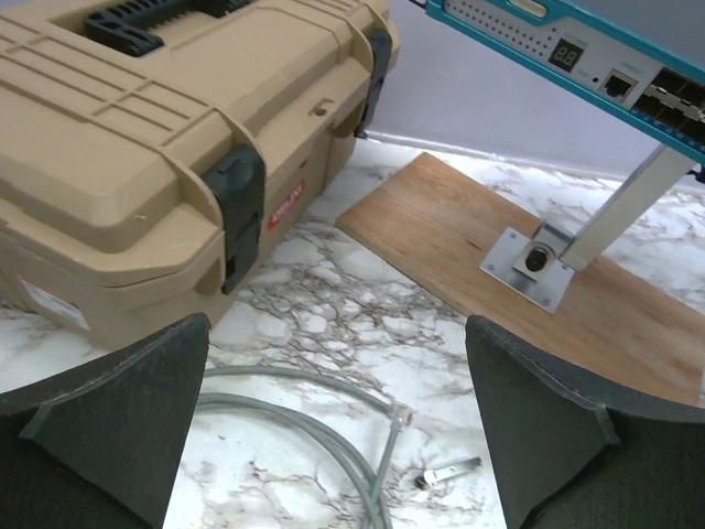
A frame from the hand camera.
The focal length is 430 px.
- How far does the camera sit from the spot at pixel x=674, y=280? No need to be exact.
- 23 inches
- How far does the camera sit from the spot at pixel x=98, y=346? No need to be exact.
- 15 inches
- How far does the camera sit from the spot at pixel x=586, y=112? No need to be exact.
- 27 inches
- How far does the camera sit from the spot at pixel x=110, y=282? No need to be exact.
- 9 inches
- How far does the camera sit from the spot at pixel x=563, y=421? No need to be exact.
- 3 inches
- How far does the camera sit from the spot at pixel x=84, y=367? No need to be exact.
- 4 inches
